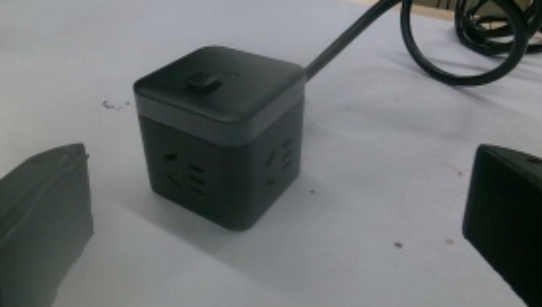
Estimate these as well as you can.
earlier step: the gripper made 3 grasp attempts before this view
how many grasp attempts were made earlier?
the gripper made 3 grasp attempts earlier.
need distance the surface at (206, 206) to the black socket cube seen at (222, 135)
approx. 1.7 inches
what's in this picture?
a dark cube-shaped power strip with a cable sits on a pale, slightly marked surface between two black gripper fingers.
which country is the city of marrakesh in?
marrakesh is in morocco.
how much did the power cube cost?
can't tell from the photo
